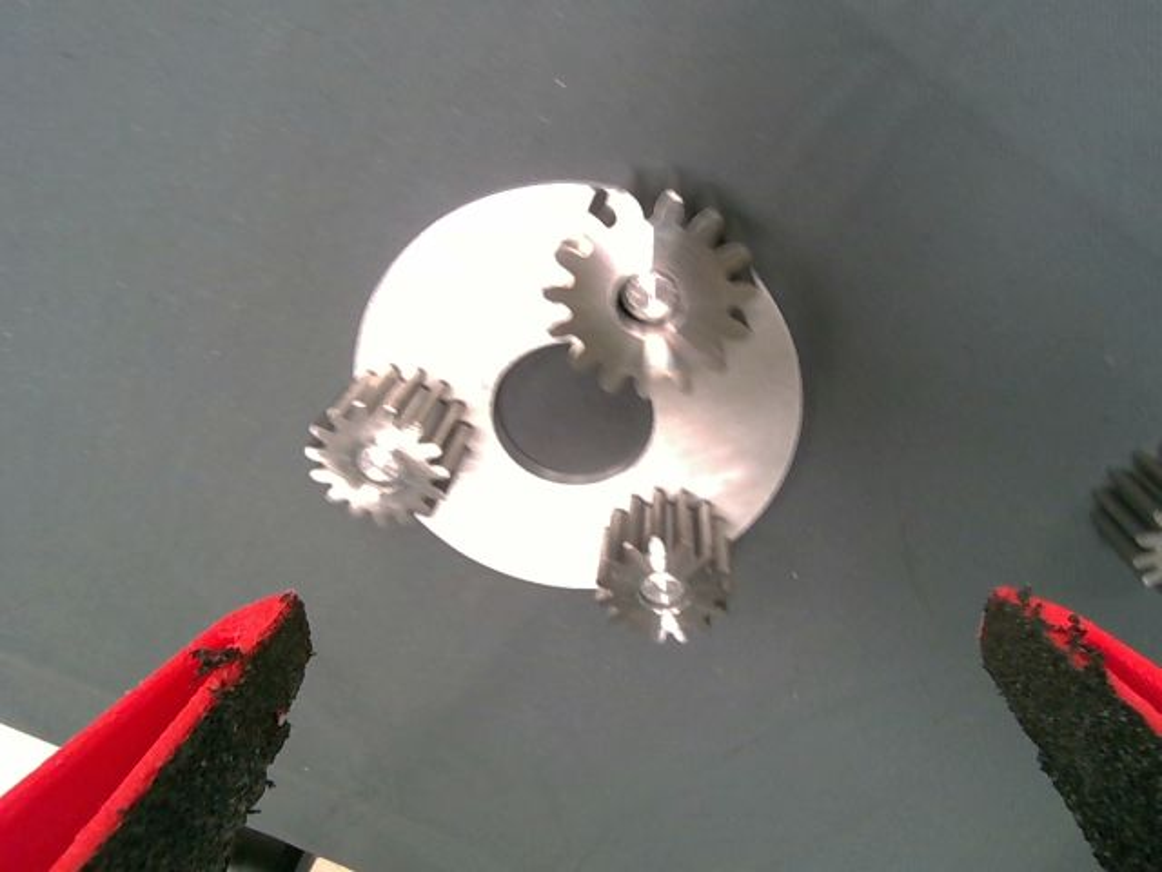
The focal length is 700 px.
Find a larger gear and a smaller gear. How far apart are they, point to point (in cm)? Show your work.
Larger gear: at (656, 326), depth ≈ 16.3 cm
Smaller gear: at (389, 445), depth ≈ 19.1 cm
Gap in the image plane ≈ 7.6 cm
Depth gap = 19.1 − 16.3 = 2.8 cm
Total distance = √(gap in the image plane² + depth gap²) = √(7.6² + 2.8²) = 8.1 cm
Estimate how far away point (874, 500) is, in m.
0.223
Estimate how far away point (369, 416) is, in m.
0.187
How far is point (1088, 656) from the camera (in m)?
0.077
